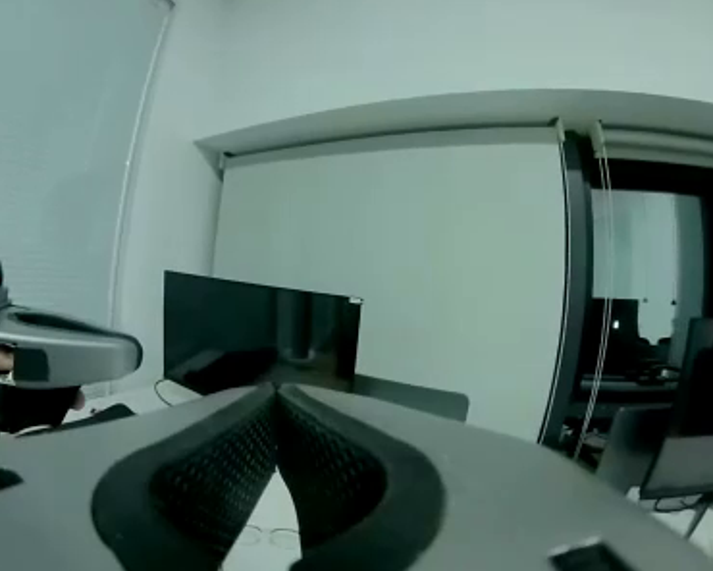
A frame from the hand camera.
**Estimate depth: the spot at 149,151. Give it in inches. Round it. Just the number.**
35

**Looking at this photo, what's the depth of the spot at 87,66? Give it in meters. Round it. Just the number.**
0.57

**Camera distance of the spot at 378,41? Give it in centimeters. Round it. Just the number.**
84

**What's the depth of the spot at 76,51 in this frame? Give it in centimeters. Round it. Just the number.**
51

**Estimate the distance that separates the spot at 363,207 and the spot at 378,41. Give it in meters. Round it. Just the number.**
0.61

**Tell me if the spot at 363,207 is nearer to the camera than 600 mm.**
Nope

